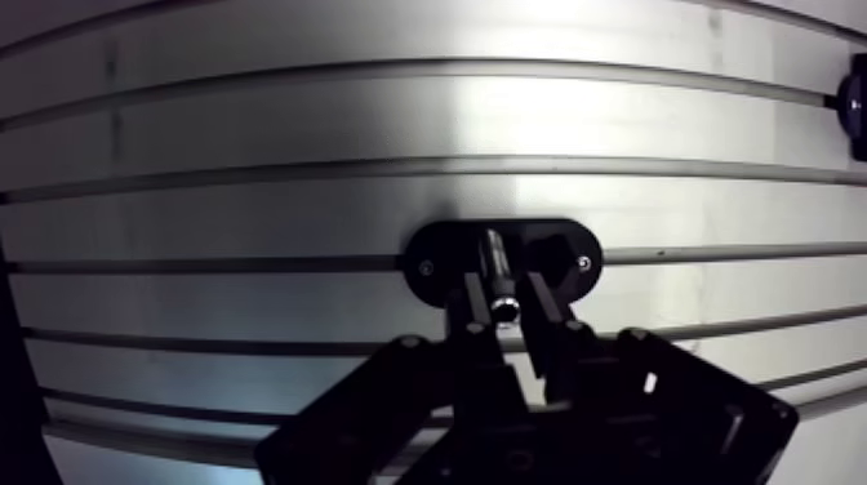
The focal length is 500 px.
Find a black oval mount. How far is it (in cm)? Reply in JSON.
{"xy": [552, 247], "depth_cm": 24.4}
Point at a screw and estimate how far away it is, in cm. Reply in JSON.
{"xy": [585, 263], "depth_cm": 24.7}
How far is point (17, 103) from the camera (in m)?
0.237
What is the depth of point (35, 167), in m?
0.248
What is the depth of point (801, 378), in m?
0.280
